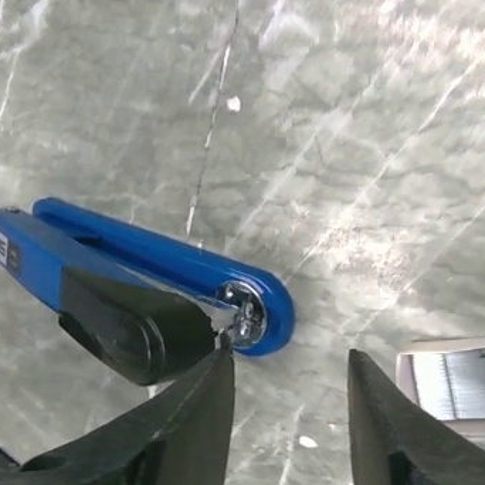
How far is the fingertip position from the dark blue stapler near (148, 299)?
approx. 6.7 centimeters
